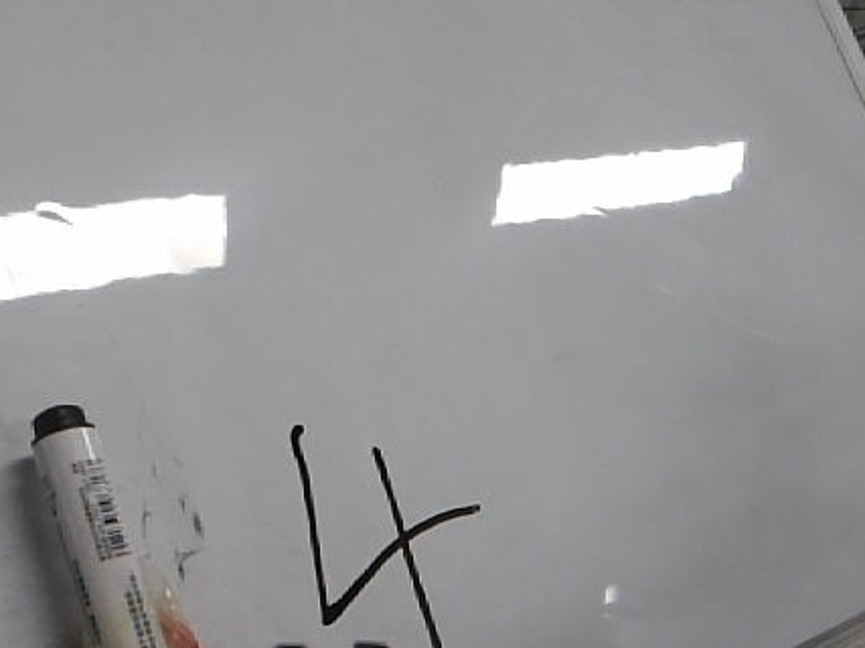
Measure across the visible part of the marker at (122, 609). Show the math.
Physical size: about 1.6 cm
Endpoints: (86, 621), (151, 600)
Size in pixels = sqrt((151 - 86)^2 + (621 - 600)^2) = 68 px
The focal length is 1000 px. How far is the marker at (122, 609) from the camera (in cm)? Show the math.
Distance = focal length * physical size / size in pixels = 1000 * 1.6 / 68 = 23.5 cm
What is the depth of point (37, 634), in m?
0.250
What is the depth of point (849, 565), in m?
0.422
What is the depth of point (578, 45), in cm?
43.4
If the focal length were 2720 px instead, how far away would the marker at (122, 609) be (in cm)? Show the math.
Distance = focal length * physical size / size in pixels = 2720 * 1.6 / 68 = 64.0 cm
